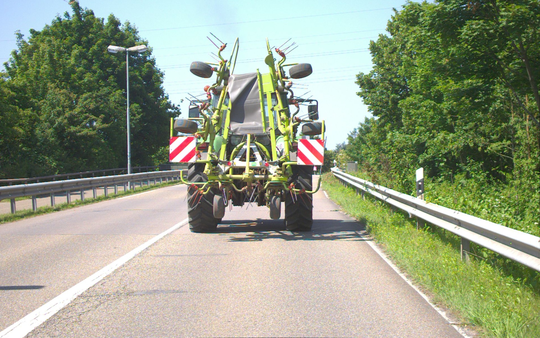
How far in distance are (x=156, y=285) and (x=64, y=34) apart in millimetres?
56068

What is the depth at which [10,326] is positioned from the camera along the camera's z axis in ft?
27.1

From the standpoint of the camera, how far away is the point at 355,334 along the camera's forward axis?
8.06m

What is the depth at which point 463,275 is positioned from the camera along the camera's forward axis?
34.4ft

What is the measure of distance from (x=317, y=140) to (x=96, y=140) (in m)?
39.2

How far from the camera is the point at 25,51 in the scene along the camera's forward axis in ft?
186

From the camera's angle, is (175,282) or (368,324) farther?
(175,282)

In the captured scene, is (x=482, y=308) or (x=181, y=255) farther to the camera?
(x=181, y=255)

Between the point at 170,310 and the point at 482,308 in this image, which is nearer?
the point at 482,308

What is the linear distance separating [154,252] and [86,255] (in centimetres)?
105

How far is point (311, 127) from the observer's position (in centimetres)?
1579

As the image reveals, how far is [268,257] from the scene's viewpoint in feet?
44.9

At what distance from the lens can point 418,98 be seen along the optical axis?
129ft

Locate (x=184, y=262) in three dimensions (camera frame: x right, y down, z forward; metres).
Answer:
(-1.15, 1.32, 13.23)

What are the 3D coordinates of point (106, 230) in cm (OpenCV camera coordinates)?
(-318, 127, 1894)

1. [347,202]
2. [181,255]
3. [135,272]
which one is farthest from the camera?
[347,202]

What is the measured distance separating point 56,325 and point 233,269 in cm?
430

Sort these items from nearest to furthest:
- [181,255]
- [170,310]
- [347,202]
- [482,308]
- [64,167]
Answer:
[482,308] < [170,310] < [181,255] < [347,202] < [64,167]

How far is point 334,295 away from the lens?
1016 cm

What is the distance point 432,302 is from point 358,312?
965mm

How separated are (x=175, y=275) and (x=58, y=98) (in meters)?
39.3

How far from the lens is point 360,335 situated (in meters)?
8.04

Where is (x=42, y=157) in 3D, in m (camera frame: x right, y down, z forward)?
(-11.18, -0.40, 47.67)
